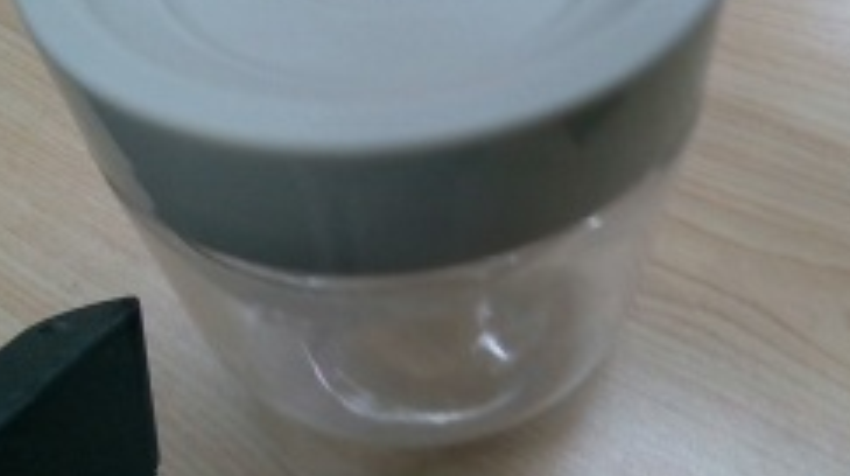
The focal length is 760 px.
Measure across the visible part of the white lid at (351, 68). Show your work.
Actual size ≈ 5.4 cm
Opposite edges: (57, 68), (652, 68)
Apparent size = 652 - 57 = 595 px
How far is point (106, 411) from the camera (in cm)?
7.9
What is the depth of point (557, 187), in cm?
7.1
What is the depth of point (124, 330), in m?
0.082
